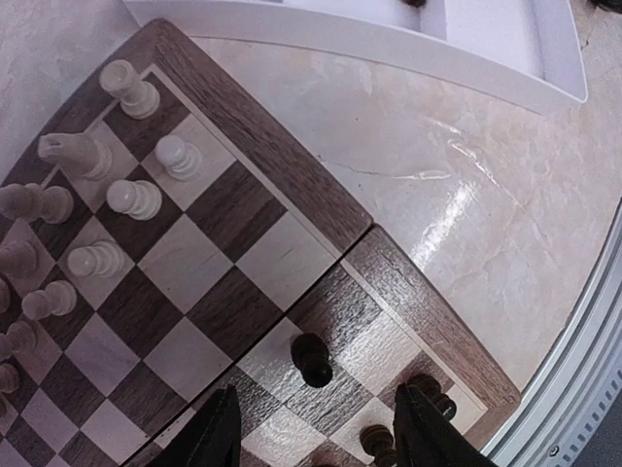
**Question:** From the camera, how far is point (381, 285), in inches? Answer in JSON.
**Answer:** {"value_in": 5.7}

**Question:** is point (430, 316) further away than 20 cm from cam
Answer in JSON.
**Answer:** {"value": false}

